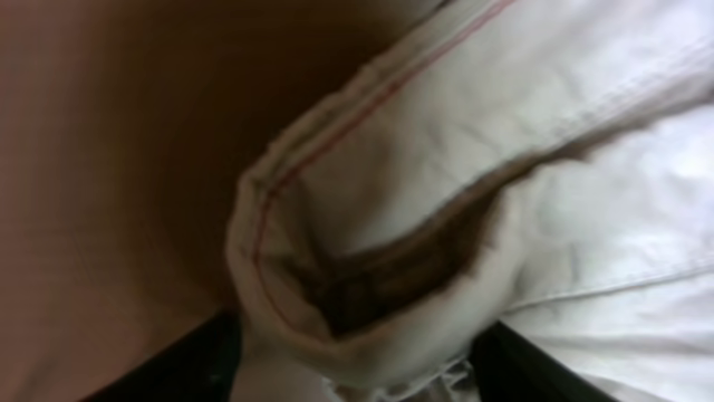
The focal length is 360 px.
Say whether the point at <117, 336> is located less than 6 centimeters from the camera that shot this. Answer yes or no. No
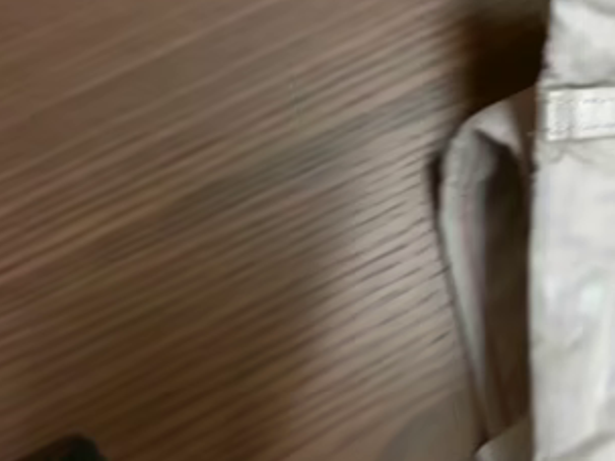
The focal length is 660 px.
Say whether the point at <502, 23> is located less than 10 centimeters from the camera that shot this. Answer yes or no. No
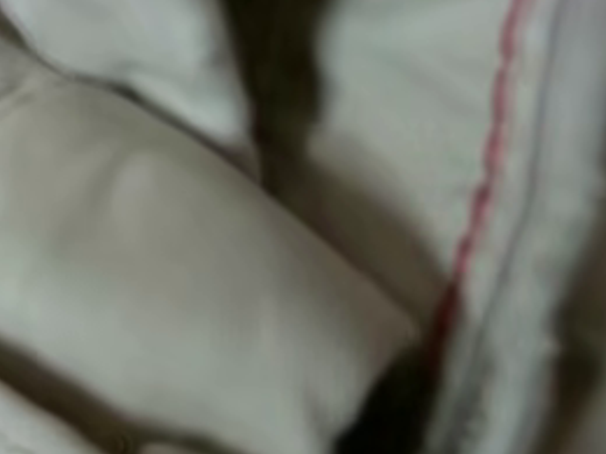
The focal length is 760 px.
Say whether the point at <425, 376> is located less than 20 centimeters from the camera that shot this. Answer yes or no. Yes
